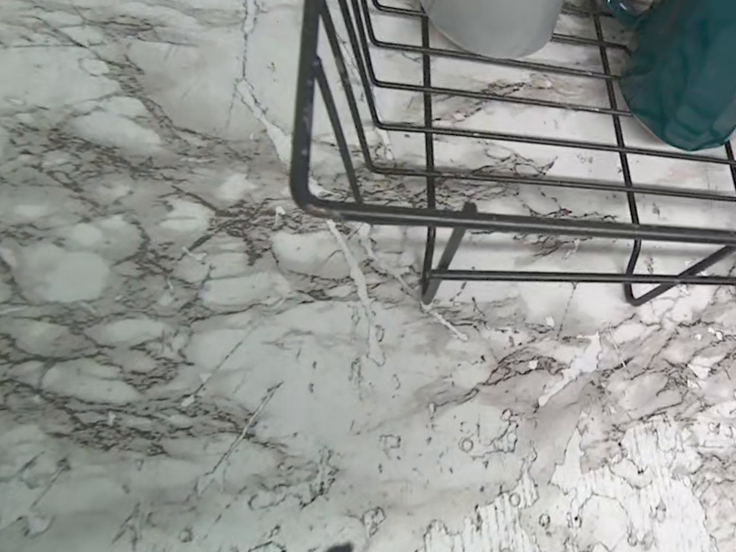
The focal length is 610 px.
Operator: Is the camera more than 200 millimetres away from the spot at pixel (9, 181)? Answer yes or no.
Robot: yes
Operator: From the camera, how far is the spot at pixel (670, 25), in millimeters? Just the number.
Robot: 277
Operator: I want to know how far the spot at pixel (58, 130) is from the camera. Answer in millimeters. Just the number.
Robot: 323
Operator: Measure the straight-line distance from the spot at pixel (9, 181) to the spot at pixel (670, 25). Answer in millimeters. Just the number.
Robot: 299
